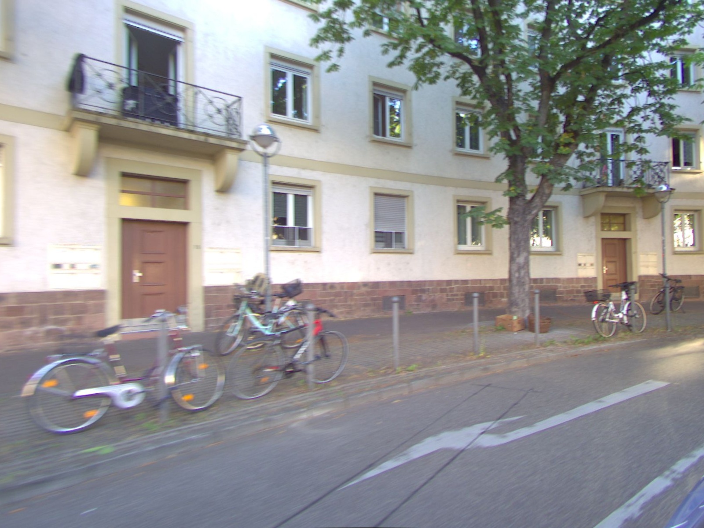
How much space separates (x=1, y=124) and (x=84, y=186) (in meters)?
1.48

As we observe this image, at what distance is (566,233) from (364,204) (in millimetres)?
7938

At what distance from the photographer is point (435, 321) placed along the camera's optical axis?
35.9 feet

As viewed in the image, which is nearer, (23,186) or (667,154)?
(23,186)

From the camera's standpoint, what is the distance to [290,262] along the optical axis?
10855 mm

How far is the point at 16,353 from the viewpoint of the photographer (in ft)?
24.3

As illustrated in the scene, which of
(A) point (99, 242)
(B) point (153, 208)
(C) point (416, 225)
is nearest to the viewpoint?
(A) point (99, 242)

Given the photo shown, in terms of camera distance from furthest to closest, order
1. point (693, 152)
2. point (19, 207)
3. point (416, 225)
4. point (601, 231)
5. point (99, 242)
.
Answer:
point (693, 152) → point (601, 231) → point (416, 225) → point (99, 242) → point (19, 207)

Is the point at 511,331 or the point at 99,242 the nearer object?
the point at 99,242

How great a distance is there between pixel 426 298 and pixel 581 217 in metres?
6.83

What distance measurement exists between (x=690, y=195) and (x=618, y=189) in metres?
3.78

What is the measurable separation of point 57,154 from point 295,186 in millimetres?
4963

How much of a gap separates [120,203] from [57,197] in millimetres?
1035

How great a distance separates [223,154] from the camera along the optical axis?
30.9 feet

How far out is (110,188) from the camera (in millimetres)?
8581

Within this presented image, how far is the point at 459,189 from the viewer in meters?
13.5

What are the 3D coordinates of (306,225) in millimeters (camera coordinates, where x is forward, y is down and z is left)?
(11269, -960, 1172)

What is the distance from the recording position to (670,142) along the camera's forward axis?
631 inches

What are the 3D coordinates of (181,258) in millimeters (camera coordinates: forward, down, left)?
(9623, -119, 3706)

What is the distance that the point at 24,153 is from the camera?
773cm

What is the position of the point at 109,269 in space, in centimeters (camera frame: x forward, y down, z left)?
(855, 11, 464)

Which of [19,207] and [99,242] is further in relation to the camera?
[99,242]

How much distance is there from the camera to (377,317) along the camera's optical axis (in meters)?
11.5
